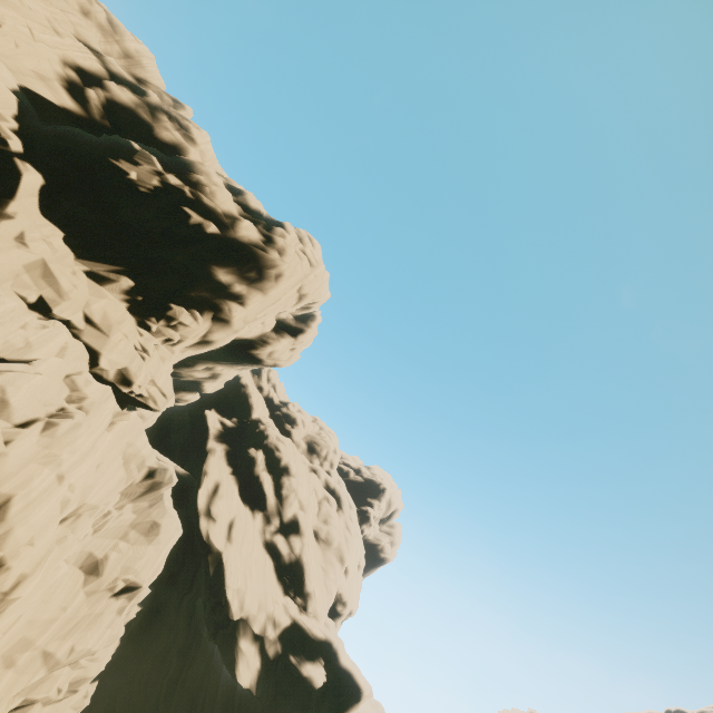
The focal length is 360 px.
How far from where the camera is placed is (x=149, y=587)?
22109 mm

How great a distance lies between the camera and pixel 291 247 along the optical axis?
25453 millimetres

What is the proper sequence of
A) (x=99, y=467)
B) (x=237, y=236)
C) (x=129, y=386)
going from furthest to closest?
(x=237, y=236)
(x=129, y=386)
(x=99, y=467)

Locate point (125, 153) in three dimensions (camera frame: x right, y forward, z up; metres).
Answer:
(-12.04, 18.56, 10.59)

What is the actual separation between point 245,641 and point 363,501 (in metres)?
40.4

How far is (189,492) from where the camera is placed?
2984 centimetres

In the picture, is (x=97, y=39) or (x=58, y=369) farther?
(x=97, y=39)

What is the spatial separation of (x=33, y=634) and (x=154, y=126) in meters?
29.7

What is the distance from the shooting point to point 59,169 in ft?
53.6

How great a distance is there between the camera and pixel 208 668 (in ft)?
78.8

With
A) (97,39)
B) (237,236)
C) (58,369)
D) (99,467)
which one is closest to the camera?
(58,369)

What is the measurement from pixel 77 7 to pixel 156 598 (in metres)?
43.5

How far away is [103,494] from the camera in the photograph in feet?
49.1

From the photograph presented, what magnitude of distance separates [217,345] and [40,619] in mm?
14883

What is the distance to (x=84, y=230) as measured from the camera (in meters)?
17.2

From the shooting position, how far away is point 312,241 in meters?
29.9

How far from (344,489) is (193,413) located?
20820 mm

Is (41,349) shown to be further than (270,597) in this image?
No

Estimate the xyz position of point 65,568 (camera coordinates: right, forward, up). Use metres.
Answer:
(-11.50, 14.08, -8.38)

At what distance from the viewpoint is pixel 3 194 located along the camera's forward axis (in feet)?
46.3

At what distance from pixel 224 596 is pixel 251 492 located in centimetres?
1037

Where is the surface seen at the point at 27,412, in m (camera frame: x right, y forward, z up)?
(-10.29, 11.15, -1.76)

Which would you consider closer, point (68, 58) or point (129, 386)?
point (129, 386)
